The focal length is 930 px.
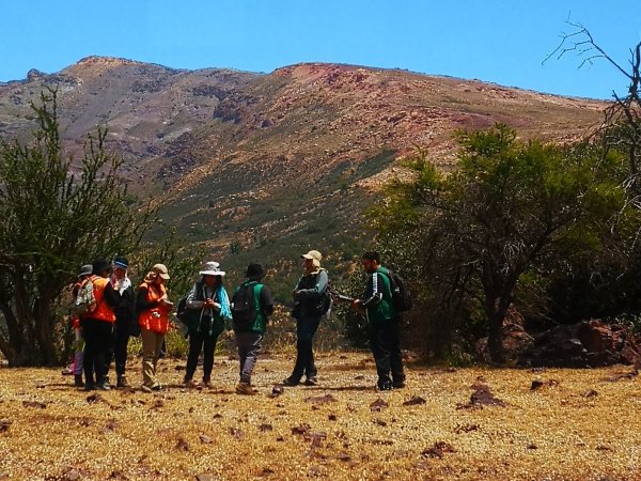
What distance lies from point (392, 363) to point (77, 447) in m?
6.37

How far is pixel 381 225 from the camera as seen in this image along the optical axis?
1994cm

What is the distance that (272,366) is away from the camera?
18822mm

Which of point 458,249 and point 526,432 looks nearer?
point 526,432

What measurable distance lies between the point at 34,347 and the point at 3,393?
6345 millimetres

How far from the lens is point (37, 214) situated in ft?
57.7

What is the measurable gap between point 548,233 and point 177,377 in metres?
7.58

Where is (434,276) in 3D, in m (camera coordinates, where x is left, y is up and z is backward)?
(-2.27, -0.71, -18.44)

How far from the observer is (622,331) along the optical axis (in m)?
17.1

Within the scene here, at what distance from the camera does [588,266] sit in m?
18.8

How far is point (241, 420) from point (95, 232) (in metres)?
9.19

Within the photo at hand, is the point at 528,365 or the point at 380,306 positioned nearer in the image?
the point at 380,306

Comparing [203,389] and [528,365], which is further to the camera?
[528,365]

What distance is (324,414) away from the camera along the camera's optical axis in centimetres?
1104

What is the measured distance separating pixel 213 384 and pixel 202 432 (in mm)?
4889

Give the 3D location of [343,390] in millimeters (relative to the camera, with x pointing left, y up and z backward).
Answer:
(-340, -2218, -13731)

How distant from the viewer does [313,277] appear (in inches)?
558

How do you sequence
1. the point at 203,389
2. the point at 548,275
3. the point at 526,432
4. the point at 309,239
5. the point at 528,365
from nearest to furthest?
the point at 526,432, the point at 203,389, the point at 528,365, the point at 548,275, the point at 309,239

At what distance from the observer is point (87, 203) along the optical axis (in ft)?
59.9

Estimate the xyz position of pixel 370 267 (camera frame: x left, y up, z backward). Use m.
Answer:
(-0.74, -0.41, -13.87)

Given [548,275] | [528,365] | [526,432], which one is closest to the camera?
[526,432]

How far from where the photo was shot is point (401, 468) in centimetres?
829

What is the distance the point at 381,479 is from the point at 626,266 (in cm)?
1168
